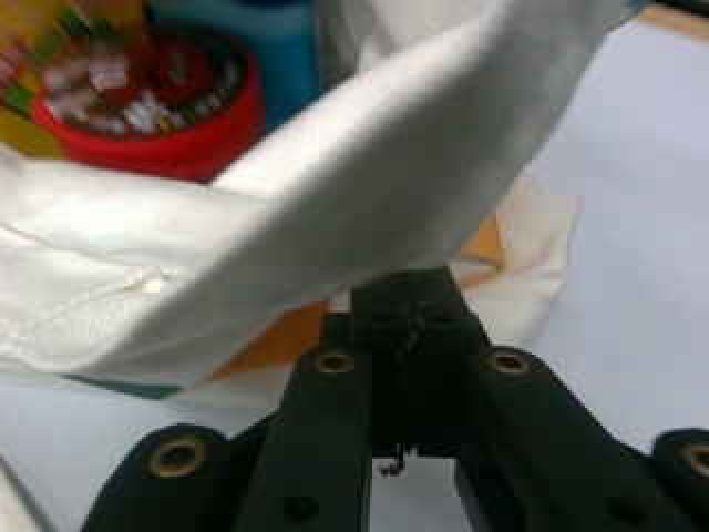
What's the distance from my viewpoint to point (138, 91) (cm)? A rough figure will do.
approximately 14 cm
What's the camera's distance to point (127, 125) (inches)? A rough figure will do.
approximately 5 in
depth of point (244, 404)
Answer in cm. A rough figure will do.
approximately 16 cm
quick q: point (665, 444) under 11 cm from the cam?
yes
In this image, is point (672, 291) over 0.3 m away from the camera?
no
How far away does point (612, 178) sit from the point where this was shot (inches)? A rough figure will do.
approximately 9 in
